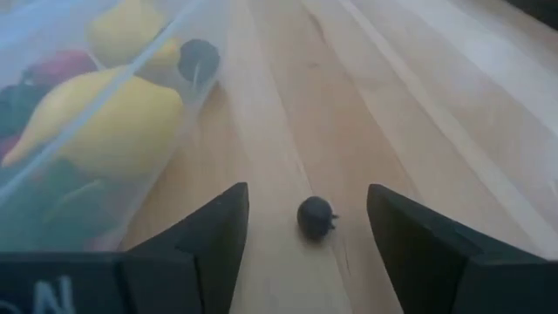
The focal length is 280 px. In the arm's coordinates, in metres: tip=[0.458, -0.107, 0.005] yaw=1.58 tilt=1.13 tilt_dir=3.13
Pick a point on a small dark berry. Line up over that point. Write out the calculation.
Small dark berry: at (316, 216)
Going straight down, the gripper lands at: (302, 219)
Error right in the image ≈ 0.005 m
Error up in the image ≈ 0.001 m
Image right, in the arm's axes = (cos(yaw), sin(yaw)) = (cos(1.58), sin(1.58)) = (-0.009, 1.000)
Image up, in the arm's axes = (-sin(yaw), cos(yaw)) = (-1.000, -0.009)
Move = error right · image right + error up · image up = 0.005 · (-0.009, 1.000) + 0.001 · (-1.000, -0.009) = (-0.001, 0.005) m
New position = tip + move = (0.458, -0.107) + (-0.001, 0.005) = (0.457, -0.102) m
Length of the move = √((-0.001)² + 0.005²) = 0.005 m
Lined up to begin with (within 0.02 m)? 0.005 < 0.02, so yes
